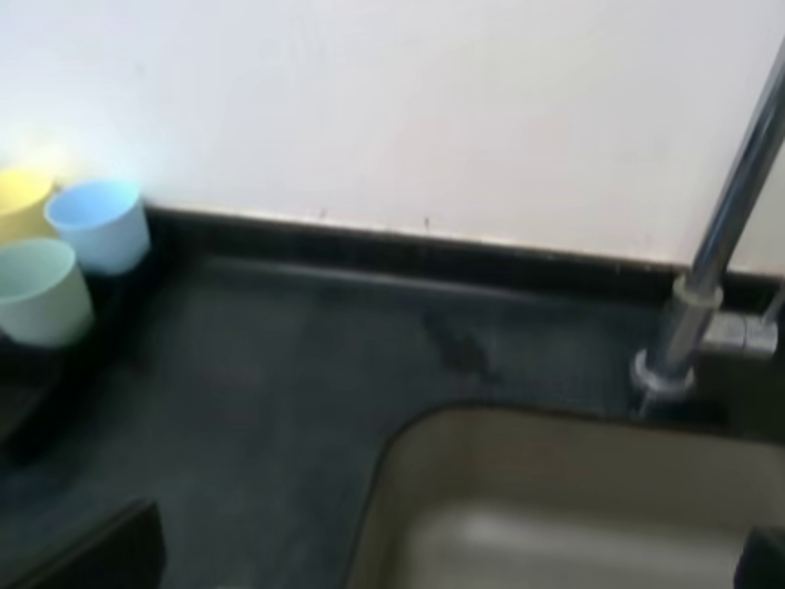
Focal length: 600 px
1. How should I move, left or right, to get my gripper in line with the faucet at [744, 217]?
right
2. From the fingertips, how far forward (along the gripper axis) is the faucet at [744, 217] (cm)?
31.5 cm
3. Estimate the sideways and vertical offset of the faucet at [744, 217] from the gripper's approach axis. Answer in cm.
right 18.8 cm; down 4.2 cm
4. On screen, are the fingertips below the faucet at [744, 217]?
yes
